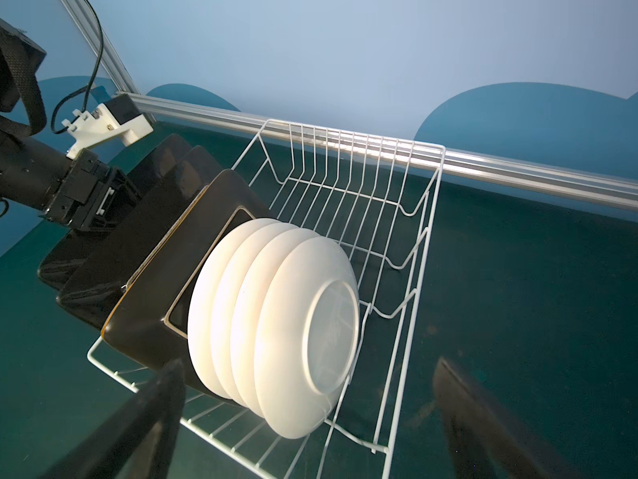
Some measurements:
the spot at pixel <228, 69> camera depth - 0.56 m
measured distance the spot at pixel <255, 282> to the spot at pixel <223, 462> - 0.24 m
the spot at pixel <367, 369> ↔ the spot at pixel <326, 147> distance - 0.37 m
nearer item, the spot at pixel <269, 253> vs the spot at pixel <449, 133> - The spot at pixel <269, 253>
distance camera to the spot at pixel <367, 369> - 0.38 m
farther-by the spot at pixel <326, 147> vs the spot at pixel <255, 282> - 0.26 m
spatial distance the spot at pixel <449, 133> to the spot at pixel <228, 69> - 0.47 m
